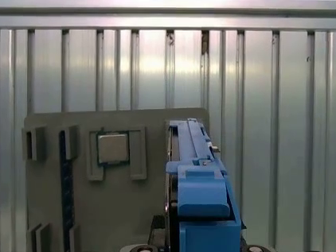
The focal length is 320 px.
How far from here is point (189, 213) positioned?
0.381 ft

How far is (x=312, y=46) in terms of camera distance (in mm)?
355

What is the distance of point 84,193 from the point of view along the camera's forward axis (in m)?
0.36

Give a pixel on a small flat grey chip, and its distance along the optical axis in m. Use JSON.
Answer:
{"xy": [113, 148], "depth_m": 0.346}

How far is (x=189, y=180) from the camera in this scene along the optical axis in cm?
12.3

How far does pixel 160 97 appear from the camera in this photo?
0.36 meters

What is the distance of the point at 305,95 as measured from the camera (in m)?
0.36

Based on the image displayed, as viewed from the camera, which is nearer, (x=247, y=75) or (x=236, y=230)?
(x=236, y=230)

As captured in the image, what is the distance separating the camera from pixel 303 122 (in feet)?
1.17

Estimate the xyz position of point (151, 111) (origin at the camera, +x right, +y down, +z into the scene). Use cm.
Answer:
(-1.8, -1.6, 35.2)

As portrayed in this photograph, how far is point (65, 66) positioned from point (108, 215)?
17.7cm

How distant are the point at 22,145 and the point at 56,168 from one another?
45 mm

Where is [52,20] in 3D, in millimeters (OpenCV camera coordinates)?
(-132, -121, 356)

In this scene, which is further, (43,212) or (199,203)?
(43,212)

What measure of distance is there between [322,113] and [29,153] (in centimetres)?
32.7

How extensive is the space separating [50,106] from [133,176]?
12.6cm

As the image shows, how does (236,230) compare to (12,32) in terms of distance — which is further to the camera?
(12,32)

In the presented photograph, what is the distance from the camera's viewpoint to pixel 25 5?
355 millimetres
